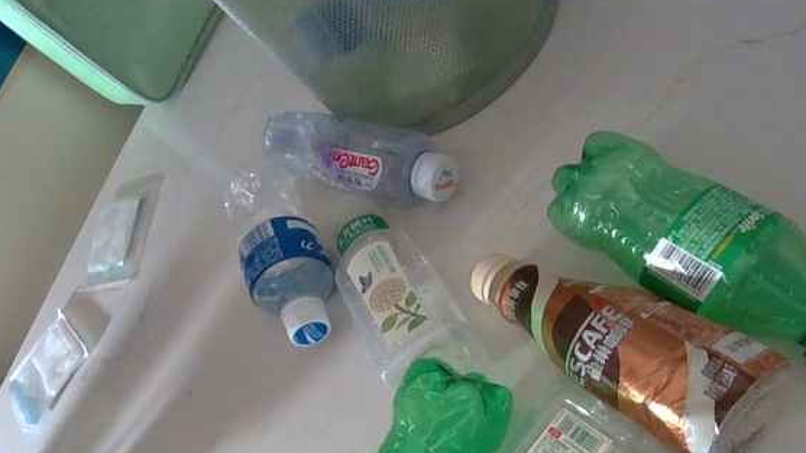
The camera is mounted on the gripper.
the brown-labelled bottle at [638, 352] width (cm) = 5.5
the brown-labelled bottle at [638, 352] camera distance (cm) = 25.0
